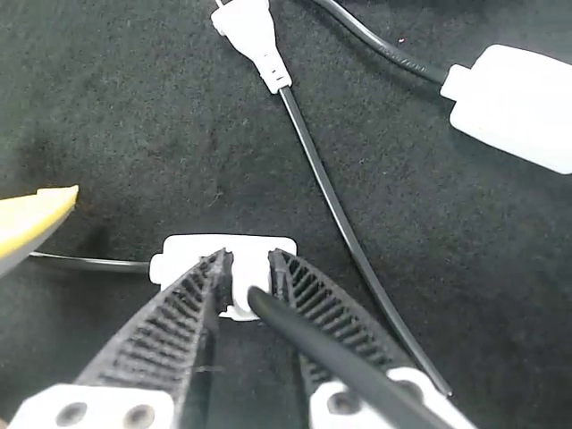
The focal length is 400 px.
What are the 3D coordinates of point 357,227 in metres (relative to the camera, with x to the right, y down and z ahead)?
(0.031, 0.008, 0.163)

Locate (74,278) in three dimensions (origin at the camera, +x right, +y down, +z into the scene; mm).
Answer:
(-92, 31, 182)

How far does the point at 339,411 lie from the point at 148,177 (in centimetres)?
13.6

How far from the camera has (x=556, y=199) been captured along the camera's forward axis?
0.497 ft

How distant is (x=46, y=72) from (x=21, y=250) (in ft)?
0.327

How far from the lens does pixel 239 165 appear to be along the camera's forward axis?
6.82 inches

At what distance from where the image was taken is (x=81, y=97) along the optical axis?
190 millimetres

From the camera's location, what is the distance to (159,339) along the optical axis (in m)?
0.091

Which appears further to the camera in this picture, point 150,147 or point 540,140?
point 150,147

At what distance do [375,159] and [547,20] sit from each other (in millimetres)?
85

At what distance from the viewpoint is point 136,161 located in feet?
0.598

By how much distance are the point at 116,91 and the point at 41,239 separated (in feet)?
0.252

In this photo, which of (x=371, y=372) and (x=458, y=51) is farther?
(x=458, y=51)

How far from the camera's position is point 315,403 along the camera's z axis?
0.076m

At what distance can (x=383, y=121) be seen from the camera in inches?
6.48

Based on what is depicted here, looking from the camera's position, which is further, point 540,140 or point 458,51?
point 458,51

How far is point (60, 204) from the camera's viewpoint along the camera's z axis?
155 mm
